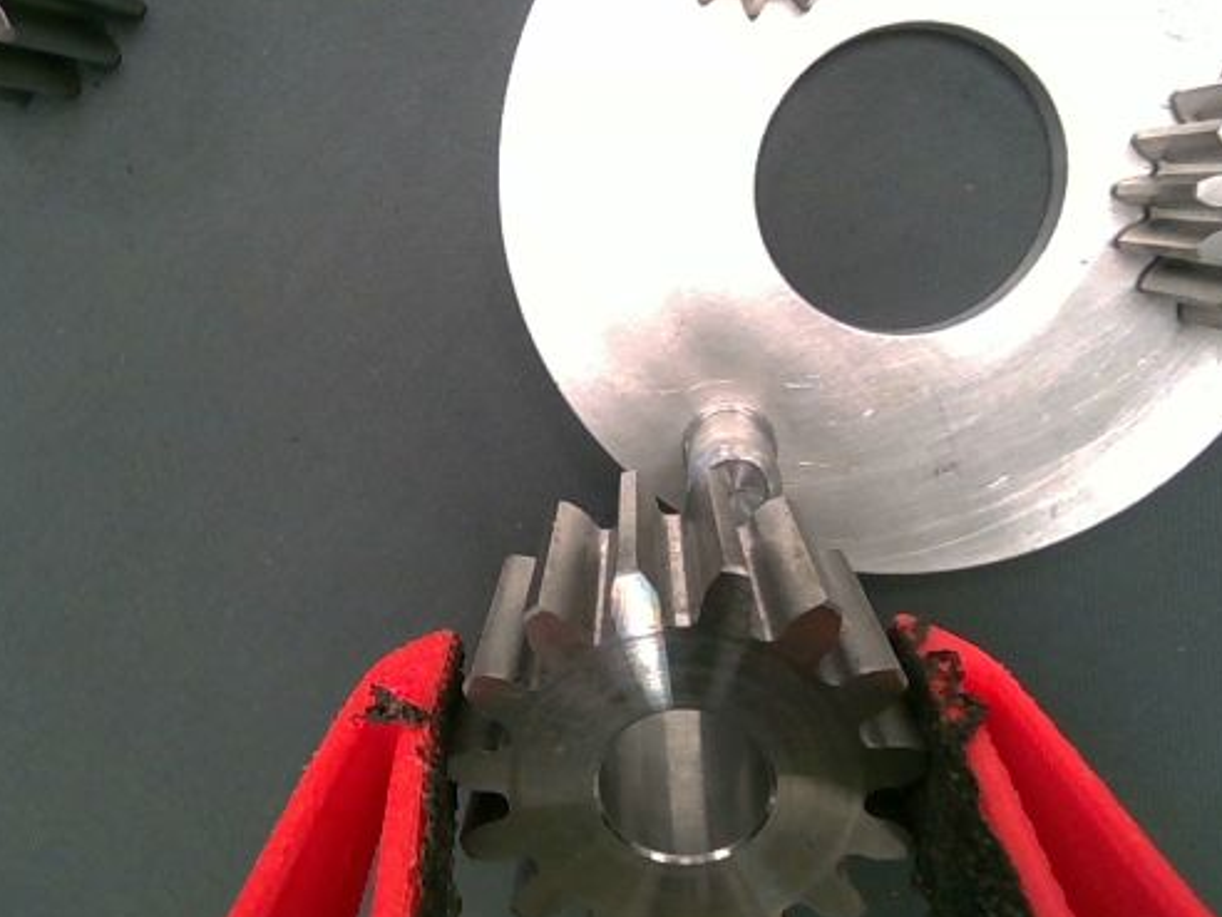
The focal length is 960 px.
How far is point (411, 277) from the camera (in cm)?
17.5
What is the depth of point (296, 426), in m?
0.185
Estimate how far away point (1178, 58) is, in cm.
14.9
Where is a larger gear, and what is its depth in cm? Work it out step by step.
Pixel: (689, 721)
Edge pixels: (473, 855), (870, 613)
Apparent span = √((870 − 473)² + (855 − 613)²) = 465 px
Actual span ≈ 4.2 cm
Depth = focal length × actual span / apparent span = 960 × 4.2 / 465 = 8.7 cm
